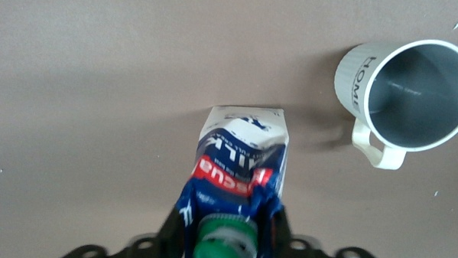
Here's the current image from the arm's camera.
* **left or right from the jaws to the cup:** right
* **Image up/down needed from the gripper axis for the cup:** up
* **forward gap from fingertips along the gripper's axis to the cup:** 12.1 centimeters
